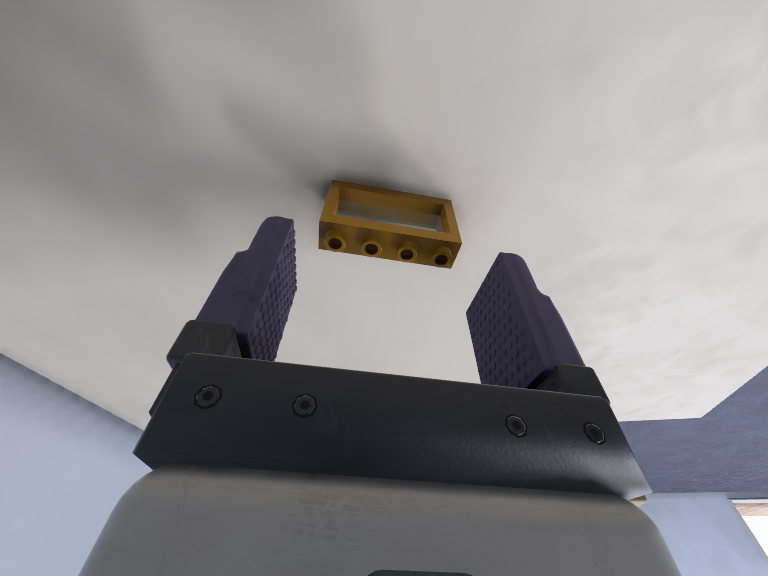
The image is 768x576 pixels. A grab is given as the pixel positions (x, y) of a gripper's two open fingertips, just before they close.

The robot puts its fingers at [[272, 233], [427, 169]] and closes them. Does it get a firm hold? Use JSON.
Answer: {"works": false, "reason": "slips"}

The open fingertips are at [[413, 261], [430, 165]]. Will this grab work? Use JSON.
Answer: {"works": true}

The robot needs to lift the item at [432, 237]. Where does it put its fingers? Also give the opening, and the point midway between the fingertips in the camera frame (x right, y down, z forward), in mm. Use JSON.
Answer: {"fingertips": [[315, 241], [475, 179]], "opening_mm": 88, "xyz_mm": [2, -38, 159]}

